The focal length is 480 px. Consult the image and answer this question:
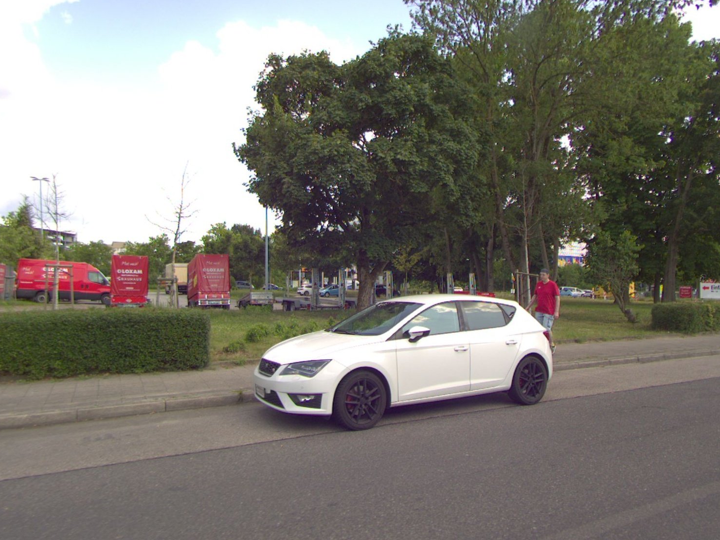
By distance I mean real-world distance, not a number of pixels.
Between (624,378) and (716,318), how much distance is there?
12213 mm

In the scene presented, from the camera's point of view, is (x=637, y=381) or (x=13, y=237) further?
(x=13, y=237)

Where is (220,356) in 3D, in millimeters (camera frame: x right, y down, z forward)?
(-2606, 1543, 8753)

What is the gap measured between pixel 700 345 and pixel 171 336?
502 inches

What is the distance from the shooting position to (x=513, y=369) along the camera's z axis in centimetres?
637

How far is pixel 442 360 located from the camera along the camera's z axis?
5805 mm

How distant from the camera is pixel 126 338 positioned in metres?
7.66

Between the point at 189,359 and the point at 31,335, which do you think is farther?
the point at 189,359

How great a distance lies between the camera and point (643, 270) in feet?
135

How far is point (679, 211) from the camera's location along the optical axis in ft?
101

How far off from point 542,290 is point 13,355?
10200 millimetres

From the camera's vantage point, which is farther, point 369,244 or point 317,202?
point 317,202

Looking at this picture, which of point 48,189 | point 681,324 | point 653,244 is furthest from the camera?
point 653,244

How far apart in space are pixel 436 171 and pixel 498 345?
1080 cm

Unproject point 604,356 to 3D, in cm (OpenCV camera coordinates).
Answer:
(527, 179, 1060)

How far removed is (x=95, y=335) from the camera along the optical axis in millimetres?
7487

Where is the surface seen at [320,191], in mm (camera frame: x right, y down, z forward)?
(-1471, -2746, 17526)

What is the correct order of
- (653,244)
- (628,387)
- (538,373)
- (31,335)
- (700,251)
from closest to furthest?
(538,373)
(31,335)
(628,387)
(700,251)
(653,244)

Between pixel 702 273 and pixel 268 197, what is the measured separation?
36.0 m

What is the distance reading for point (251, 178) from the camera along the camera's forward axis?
20328mm

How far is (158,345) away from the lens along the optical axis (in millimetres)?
7915

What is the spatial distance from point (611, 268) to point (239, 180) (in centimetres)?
1662

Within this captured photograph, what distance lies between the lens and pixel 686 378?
8351 mm
